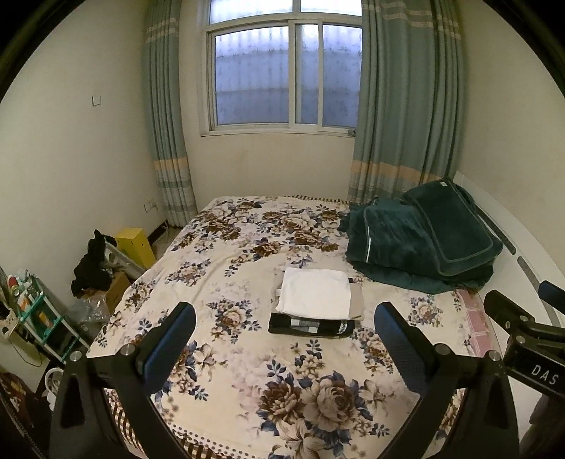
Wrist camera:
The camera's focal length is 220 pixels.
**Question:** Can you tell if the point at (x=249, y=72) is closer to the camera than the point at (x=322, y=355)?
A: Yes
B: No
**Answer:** B

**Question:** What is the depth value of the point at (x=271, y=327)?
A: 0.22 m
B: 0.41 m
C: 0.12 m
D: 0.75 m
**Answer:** D

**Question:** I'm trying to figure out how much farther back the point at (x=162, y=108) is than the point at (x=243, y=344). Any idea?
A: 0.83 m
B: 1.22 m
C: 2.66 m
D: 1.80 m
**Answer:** A

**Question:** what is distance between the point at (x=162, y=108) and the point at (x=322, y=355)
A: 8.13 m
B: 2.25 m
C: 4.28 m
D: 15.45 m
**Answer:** B

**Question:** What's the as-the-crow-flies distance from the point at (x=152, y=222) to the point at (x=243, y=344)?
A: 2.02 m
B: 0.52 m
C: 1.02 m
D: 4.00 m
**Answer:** A

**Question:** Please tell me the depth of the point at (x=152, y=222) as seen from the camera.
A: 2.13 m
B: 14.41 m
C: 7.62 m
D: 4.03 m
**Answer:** A

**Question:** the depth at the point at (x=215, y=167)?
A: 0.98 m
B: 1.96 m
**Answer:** B

